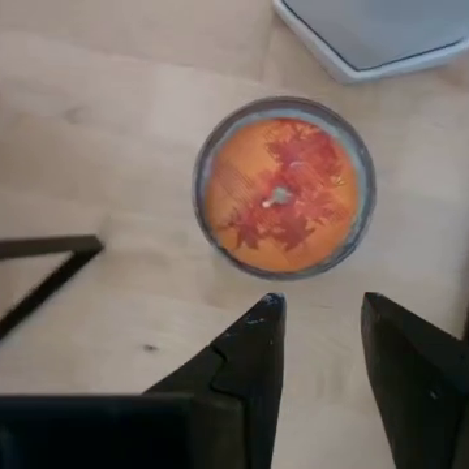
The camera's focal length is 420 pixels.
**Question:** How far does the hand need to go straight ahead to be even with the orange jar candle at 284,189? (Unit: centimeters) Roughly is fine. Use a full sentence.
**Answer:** To be level with the orange jar candle at 284,189, the gripper must still advance 9cm.

